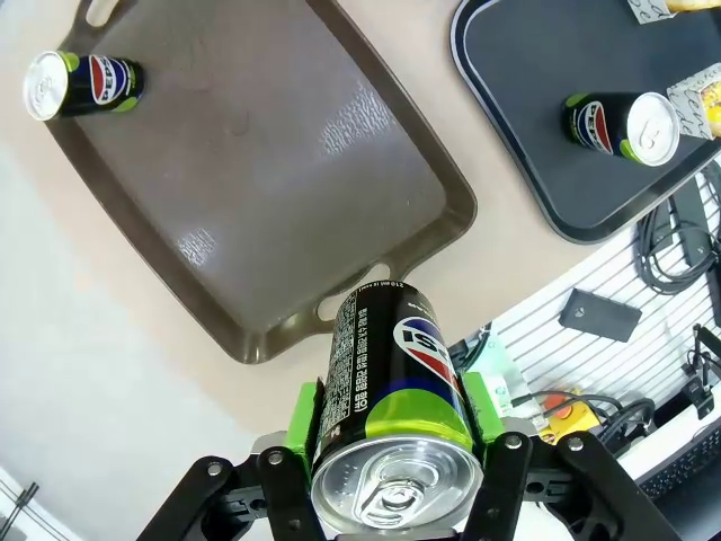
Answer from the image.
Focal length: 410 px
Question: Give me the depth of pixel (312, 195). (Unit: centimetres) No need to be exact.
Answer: 36 centimetres.

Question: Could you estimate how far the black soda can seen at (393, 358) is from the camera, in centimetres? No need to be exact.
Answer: 13 centimetres.

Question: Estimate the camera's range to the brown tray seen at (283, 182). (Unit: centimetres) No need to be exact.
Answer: 35 centimetres.

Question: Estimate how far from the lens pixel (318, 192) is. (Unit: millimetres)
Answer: 356 millimetres.

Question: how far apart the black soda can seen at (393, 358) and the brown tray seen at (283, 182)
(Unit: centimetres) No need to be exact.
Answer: 27 centimetres.

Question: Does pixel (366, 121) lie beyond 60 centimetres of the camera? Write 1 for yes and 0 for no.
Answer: 0

